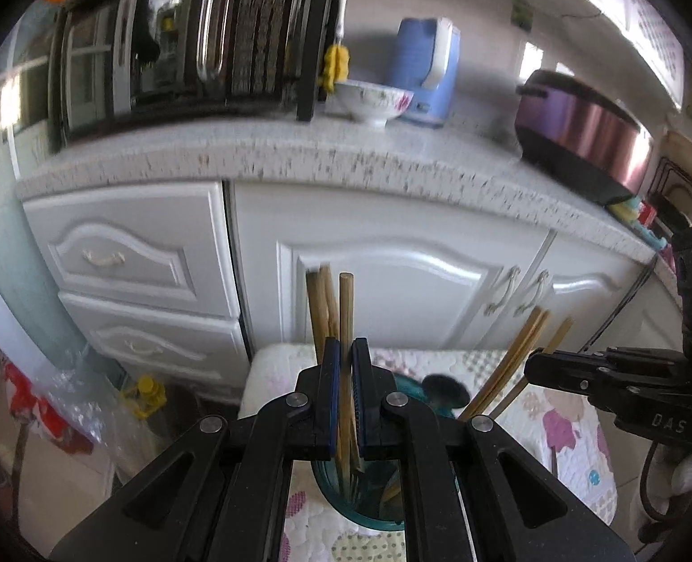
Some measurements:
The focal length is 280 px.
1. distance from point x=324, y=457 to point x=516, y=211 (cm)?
roughly 32.6 cm
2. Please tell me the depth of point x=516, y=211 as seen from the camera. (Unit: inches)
roughly 10.9 in
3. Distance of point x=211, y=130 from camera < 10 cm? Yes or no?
no
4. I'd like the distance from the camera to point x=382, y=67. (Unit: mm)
roughly 522 mm
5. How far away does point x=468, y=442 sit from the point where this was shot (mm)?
roughly 62 mm
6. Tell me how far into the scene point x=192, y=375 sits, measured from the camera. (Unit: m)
roughly 0.489 m
